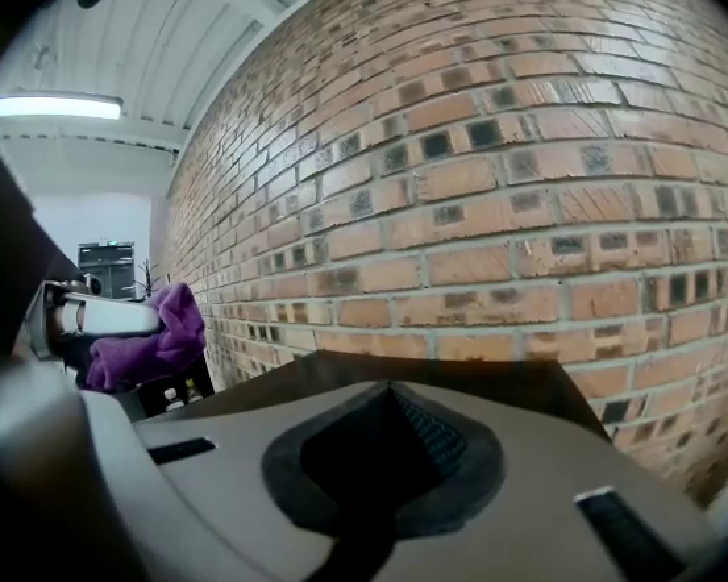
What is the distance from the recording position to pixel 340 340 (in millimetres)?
381

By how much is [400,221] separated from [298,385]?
274mm

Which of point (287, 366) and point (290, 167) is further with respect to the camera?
point (290, 167)

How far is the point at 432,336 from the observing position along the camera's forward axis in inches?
11.08

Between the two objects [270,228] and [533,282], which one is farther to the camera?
[270,228]

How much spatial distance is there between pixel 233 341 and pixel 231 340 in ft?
0.091

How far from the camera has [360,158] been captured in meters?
0.310

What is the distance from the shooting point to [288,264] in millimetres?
438

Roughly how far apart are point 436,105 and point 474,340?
36.5cm

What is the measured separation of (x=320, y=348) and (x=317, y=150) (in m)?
0.418

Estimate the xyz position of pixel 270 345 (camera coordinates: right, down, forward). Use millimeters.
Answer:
(-264, 153, 529)

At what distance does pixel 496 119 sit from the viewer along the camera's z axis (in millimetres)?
185

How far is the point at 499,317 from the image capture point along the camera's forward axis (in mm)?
227

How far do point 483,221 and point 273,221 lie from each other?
17.93 inches

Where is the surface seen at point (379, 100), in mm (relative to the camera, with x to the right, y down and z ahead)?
(20, -346, 274)

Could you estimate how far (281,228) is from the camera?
0.443 m

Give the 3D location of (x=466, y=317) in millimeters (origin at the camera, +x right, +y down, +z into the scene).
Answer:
(141, 38, 251)

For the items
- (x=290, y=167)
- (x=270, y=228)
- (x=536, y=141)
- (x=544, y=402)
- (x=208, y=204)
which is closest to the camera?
(x=544, y=402)

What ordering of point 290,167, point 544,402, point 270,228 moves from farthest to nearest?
point 270,228, point 290,167, point 544,402

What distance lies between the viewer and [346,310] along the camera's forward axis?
362 millimetres

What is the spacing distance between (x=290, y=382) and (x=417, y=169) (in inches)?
14.08

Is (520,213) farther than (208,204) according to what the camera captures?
No

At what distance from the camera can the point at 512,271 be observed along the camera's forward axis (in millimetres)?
212
